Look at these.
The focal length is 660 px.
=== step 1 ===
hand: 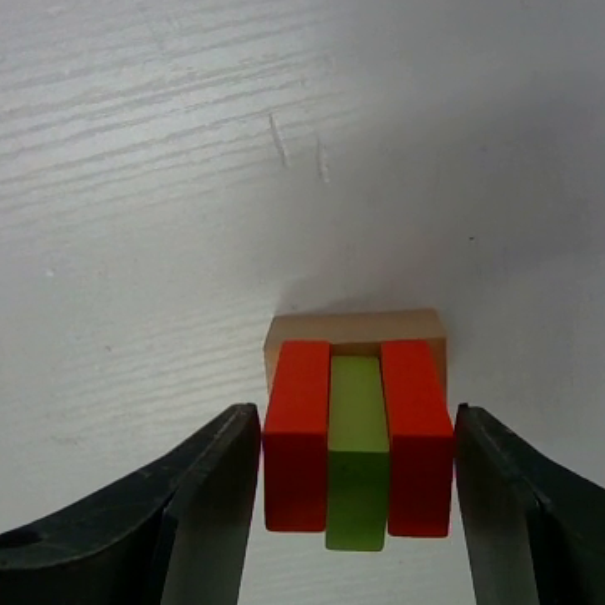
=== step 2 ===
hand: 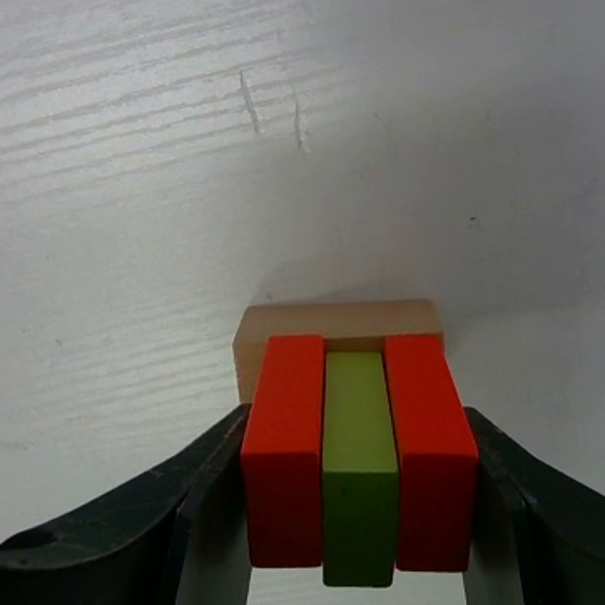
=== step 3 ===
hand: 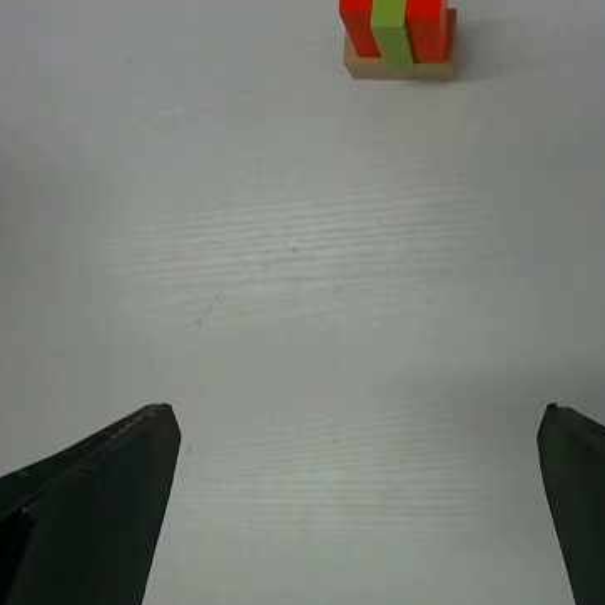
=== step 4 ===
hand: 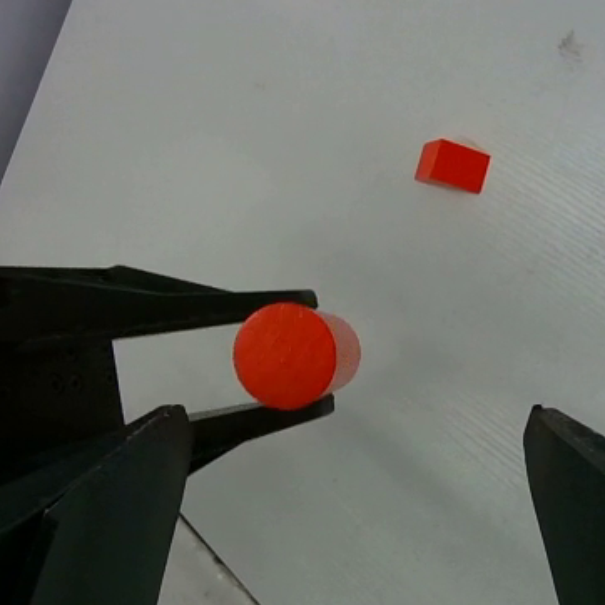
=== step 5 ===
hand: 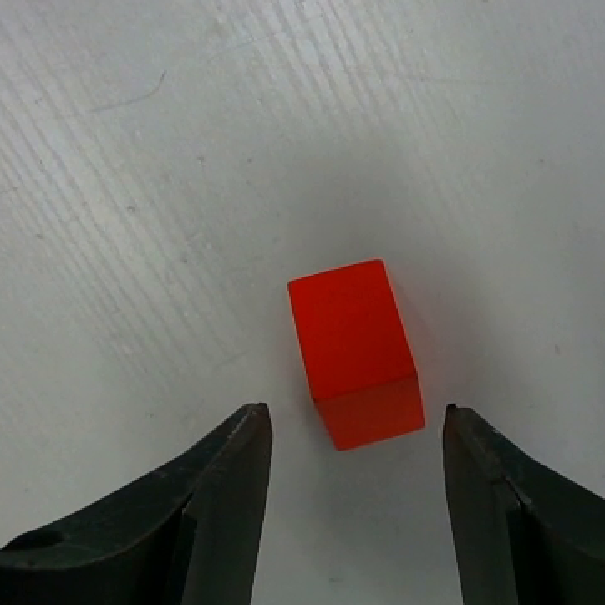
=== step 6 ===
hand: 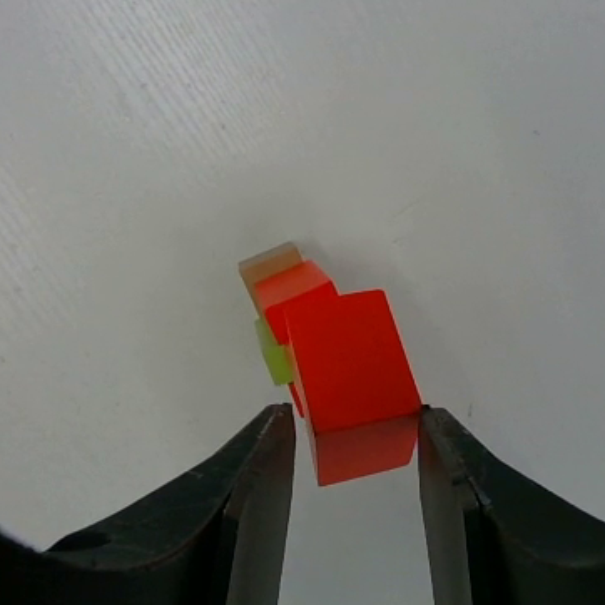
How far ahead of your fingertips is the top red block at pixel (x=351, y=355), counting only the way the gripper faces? Approximately 1.3 centimetres.
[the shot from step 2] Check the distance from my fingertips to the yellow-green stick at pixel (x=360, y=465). approx 4.0 centimetres
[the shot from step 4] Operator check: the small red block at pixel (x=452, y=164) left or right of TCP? right
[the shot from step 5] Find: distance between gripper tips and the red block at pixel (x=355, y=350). roughly 1.6 centimetres
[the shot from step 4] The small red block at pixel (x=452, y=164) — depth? 40.7 centimetres from the camera.
